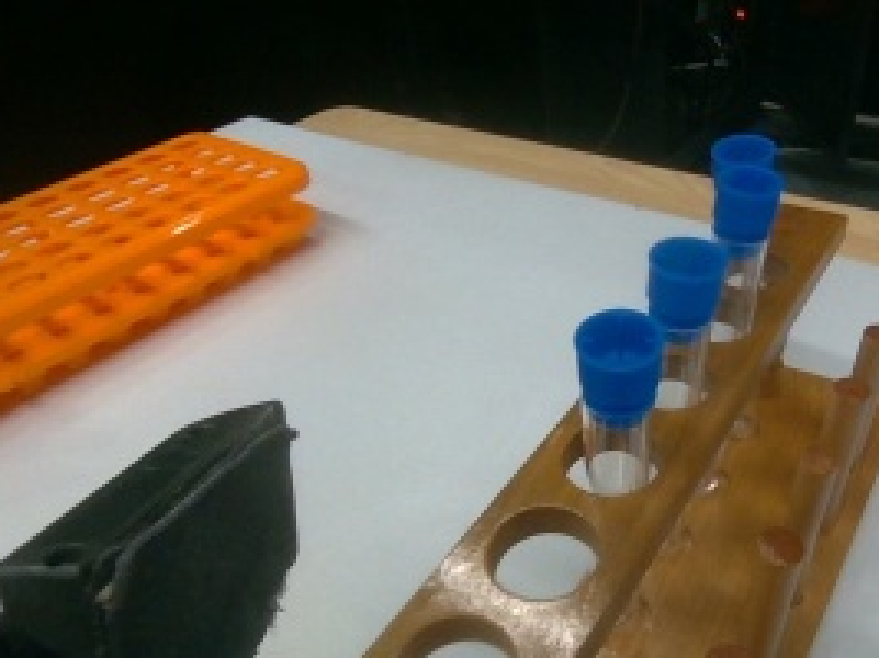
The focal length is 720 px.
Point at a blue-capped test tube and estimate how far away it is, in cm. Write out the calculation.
Pixel: (620, 337)
Endpoints: (584, 403), (653, 403)
Apparent span = 653 - 584 = 69 px
Actual span ≈ 1.3 cm
Depth = focal length × actual span / apparent span = 720 × 1.3 / 69 = 13.6 cm
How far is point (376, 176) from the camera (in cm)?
50.9
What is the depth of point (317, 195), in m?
0.491
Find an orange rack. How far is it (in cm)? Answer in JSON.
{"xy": [4, 297], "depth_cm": 32.2}
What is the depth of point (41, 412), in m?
0.333
